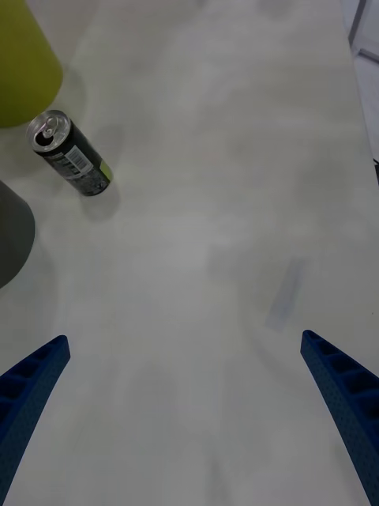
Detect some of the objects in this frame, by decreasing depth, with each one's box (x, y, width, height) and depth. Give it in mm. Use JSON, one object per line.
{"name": "yellow-green cup", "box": [0, 0, 63, 127], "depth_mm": 436}
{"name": "black soda can", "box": [27, 110, 86, 86], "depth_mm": 323}

